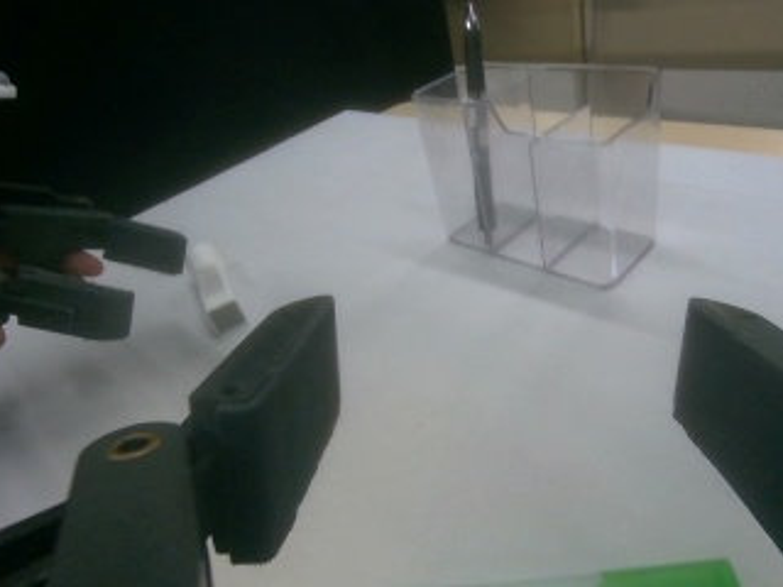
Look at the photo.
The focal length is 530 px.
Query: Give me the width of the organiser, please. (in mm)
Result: 133
